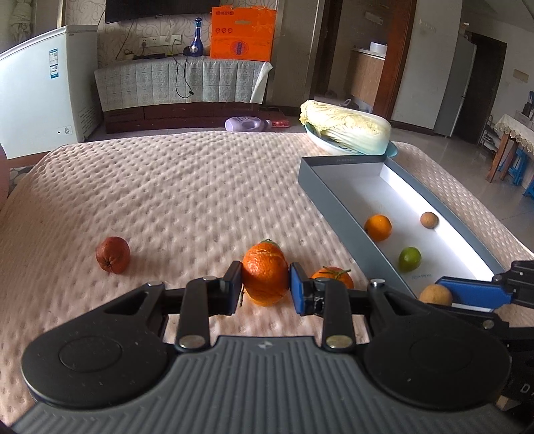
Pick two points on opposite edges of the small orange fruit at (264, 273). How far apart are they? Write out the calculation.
Actual size ≈ 3.7 cm
Endpoints: (253, 246), (277, 302)
Size in pixels = √((277 - 253)² + (302 - 246)²) = 61 px
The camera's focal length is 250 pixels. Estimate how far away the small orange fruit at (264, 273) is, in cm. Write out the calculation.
Depth = focal length × actual size / size in pixels = 250 × 3.7 / 61 = 15.2 cm
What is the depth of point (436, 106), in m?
2.34
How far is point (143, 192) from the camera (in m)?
0.30
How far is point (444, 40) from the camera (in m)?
1.75
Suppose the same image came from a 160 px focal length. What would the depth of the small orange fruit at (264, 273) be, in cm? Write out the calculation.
Depth = focal length × actual size / size in pixels = 160 × 3.7 / 61 = 9.7 cm
